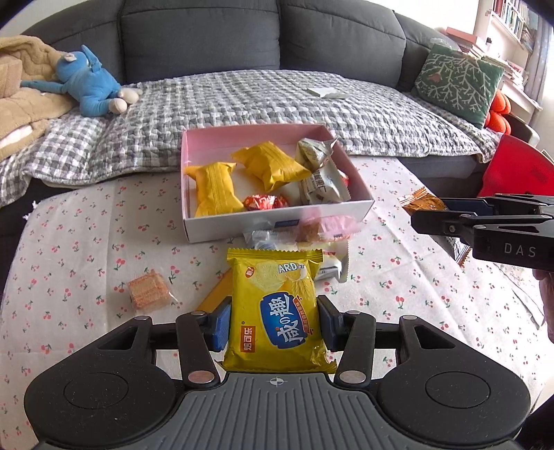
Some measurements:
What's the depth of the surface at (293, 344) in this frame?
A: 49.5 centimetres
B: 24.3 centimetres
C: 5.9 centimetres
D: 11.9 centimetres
D
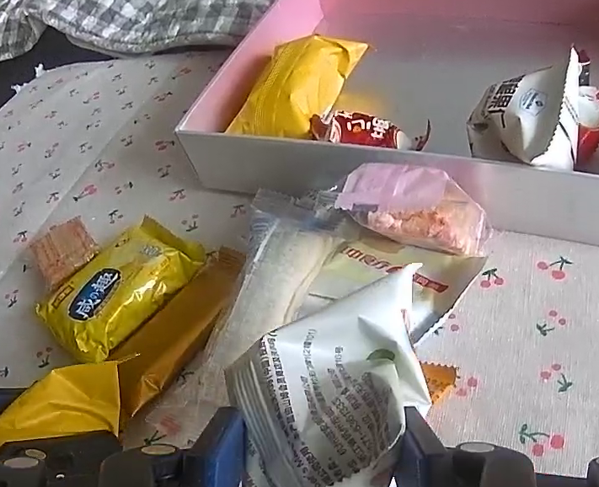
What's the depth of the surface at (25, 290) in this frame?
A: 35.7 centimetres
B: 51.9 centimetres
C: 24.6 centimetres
A
